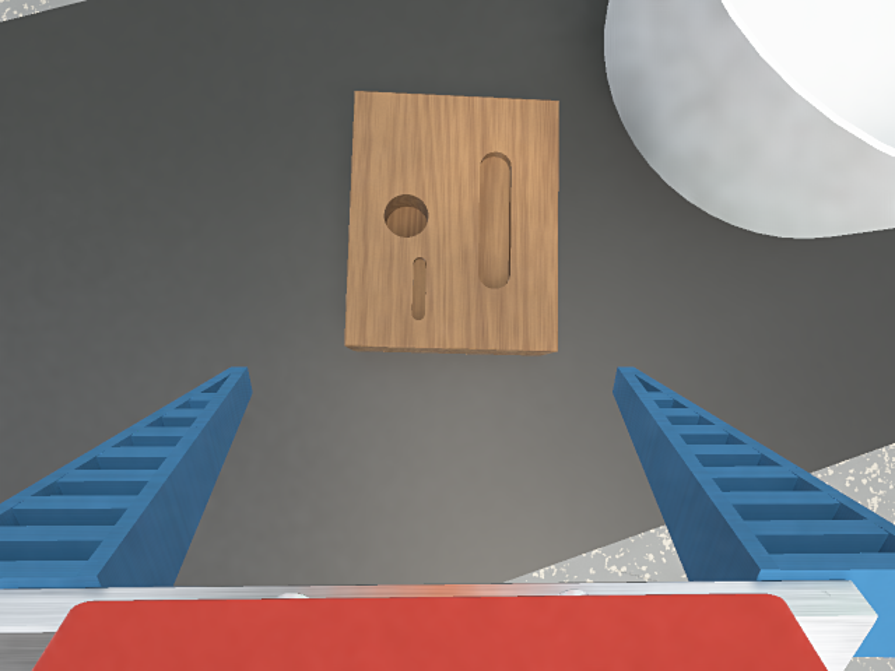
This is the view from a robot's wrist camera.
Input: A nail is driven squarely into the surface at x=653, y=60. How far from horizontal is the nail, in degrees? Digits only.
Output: 9
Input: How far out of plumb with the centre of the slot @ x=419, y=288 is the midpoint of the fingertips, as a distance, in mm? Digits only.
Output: 36
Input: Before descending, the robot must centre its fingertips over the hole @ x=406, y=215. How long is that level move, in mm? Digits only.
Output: 64
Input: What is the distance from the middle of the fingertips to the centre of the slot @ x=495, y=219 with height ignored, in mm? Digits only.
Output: 68
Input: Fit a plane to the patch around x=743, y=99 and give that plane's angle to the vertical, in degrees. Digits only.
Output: 8
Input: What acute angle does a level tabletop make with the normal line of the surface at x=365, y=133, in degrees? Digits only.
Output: 90
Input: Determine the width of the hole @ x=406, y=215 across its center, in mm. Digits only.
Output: 17
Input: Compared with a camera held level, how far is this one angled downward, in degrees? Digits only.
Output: 84
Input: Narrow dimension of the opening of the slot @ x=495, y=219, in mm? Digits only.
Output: 12
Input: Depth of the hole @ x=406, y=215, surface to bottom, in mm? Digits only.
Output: 14
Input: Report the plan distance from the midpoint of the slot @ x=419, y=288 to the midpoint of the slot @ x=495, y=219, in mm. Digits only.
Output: 40
